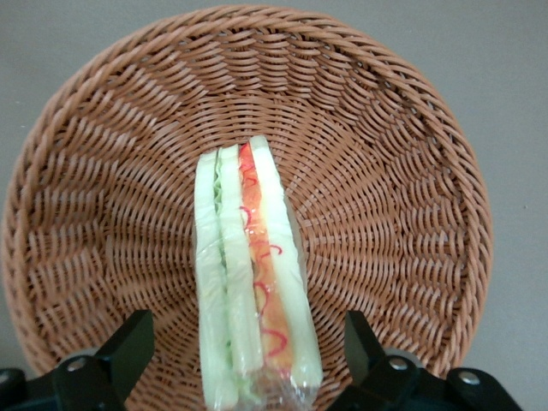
Query: What's the camera depth reading for the basket near 385,171? Roughly is fine.
Result: 238 mm.
Query: Need to know if the spot at 46,193 is further from the camera than the wrapped sandwich near 252,273.
Result: Yes.
Query: Tell me which of the spot at 113,373 and the spot at 196,120 sits nearer to the lens.
Result: The spot at 113,373.
